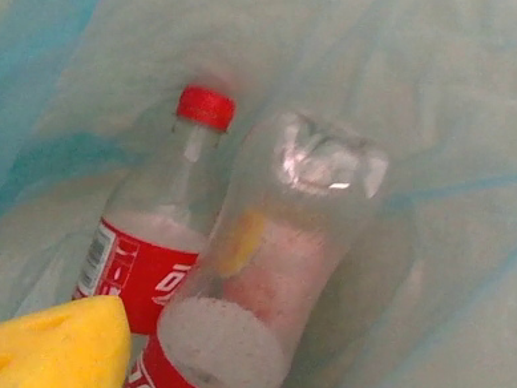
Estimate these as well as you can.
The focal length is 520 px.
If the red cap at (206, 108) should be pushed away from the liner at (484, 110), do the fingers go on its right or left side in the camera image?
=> Right
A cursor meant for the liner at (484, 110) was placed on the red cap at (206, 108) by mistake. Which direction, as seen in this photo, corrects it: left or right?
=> Right
